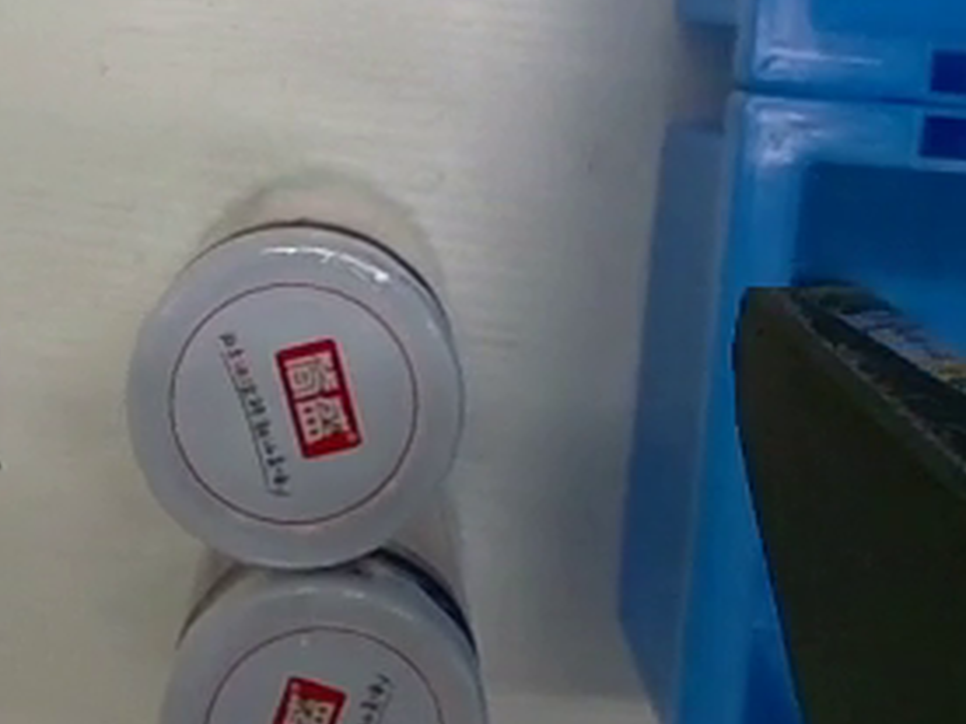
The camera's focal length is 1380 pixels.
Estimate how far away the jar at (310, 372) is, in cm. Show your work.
True size ≈ 5.9 cm
Edges: (131, 428), (449, 330)
Size in the image = sqrt((449 - 131)^2 + (428 - 330)^2) = 333 px
Depth = focal length * true size / size in the image = 1380 * 5.9 / 333 = 24.5 cm
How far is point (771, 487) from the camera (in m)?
0.135
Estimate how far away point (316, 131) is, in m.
0.335
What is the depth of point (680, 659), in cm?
23.9
